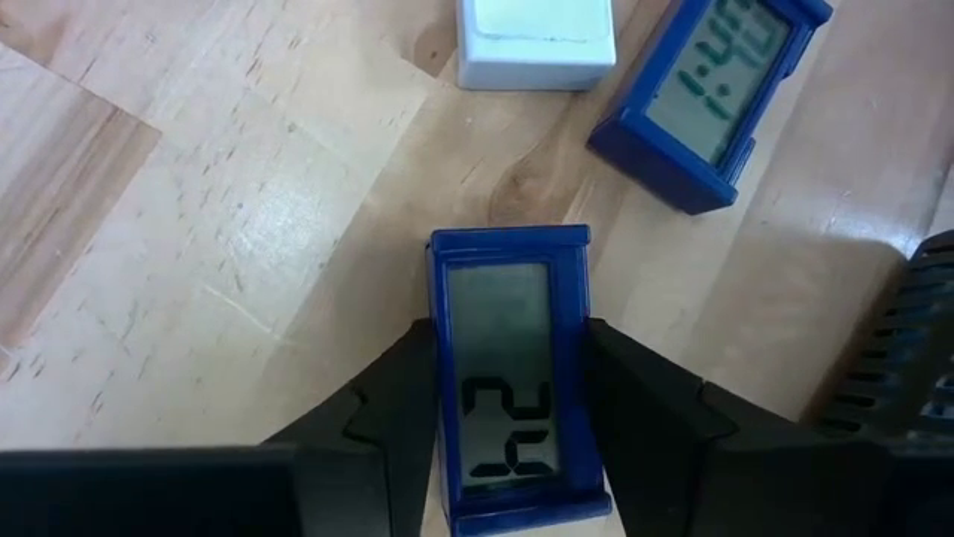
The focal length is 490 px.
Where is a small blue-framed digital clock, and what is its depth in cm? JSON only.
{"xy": [726, 45], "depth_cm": 11.9}
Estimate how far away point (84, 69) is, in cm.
10.3
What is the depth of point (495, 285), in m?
0.100
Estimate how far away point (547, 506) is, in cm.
9.5
